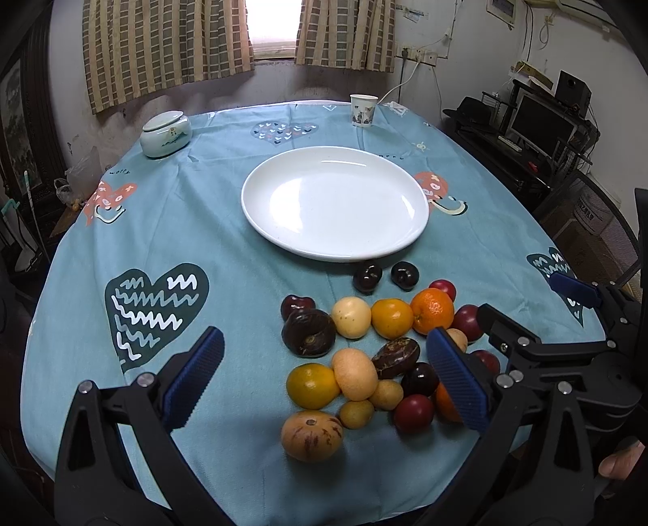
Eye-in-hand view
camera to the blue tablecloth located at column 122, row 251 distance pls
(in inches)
Close to 10.6 in.
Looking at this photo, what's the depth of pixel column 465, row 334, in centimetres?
Pixel column 465, row 334 sits about 20.5 cm away.
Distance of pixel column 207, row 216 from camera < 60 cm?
yes
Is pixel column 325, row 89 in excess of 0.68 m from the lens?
yes
